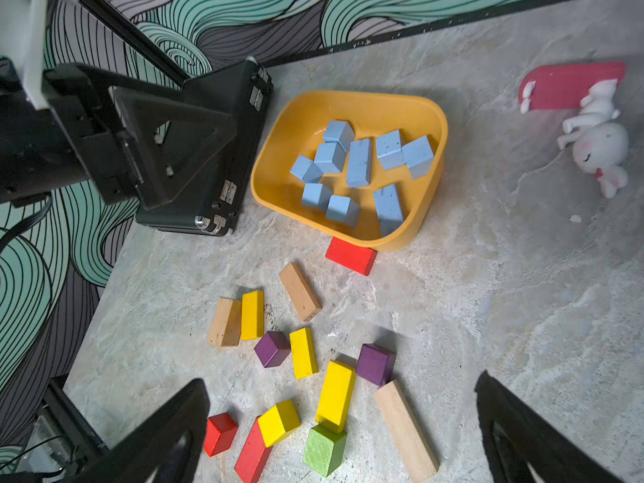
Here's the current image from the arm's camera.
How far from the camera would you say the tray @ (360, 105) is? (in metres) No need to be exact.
0.34 metres
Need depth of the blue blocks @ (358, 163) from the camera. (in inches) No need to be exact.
14 inches
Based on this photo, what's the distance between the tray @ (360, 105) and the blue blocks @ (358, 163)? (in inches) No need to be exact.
3 inches
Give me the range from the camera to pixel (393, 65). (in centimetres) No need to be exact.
40 centimetres
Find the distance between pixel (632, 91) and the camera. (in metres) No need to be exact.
0.25 metres
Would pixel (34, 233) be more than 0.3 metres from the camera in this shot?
yes
